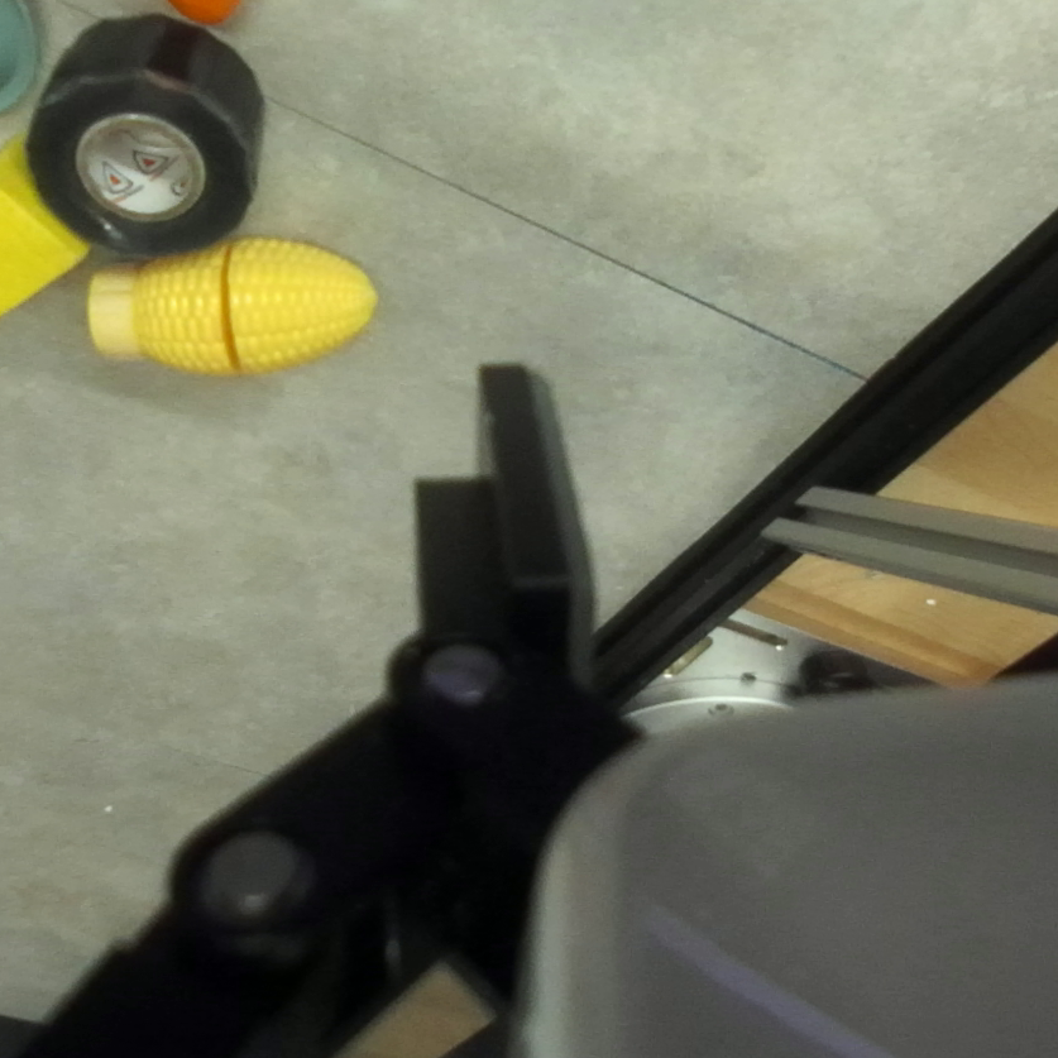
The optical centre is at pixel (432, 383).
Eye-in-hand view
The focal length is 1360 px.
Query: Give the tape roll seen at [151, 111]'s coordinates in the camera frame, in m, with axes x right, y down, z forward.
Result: (-0.067, -0.067, 0.324)
